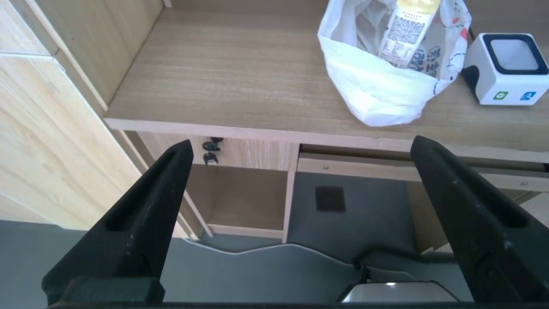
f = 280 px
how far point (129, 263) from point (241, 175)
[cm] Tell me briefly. From point (129, 263) to point (241, 175) it is 99.3cm.
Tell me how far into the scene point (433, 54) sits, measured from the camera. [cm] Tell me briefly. Along the camera's viewing axis, point (433, 54) is 50.2cm out.
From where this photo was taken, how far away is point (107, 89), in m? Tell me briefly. Point (107, 89) has a depth from the camera of 0.455m.
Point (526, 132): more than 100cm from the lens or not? No.
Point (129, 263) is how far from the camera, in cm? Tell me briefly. In camera coordinates, point (129, 263) has a depth of 7.6cm.
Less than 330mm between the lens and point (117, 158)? No.
